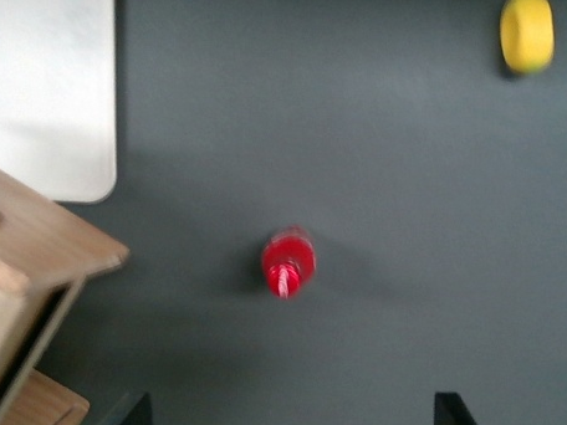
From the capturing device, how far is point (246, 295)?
0.589 meters

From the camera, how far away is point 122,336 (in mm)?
601

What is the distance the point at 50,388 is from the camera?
1.967 feet

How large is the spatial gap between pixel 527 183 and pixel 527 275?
11.3 centimetres

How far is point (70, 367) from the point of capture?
1.993 feet

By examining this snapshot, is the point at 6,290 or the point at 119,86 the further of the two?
the point at 119,86

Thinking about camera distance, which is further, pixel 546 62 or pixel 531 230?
pixel 531 230

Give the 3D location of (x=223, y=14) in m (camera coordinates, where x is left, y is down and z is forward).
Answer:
(0.068, -0.226, 0.565)

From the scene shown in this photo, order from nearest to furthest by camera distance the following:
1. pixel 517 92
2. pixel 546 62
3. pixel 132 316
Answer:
1. pixel 546 62
2. pixel 517 92
3. pixel 132 316

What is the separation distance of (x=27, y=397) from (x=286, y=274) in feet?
1.268

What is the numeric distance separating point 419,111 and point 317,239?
193mm

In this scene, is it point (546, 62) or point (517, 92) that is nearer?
point (546, 62)

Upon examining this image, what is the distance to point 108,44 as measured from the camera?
1.887 feet

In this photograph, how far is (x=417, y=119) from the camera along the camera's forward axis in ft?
1.839

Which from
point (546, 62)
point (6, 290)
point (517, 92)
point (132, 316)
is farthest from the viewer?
point (132, 316)

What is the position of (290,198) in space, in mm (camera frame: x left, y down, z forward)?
(-9, -16, 577)

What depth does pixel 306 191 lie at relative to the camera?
1.887 feet

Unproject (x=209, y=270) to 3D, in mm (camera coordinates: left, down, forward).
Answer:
(89, 71, 589)

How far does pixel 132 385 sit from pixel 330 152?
38.2 cm

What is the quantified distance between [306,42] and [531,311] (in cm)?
42.6

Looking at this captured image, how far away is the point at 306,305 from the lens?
0.585 m

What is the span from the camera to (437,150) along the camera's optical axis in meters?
0.562

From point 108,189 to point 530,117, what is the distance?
50.8 cm
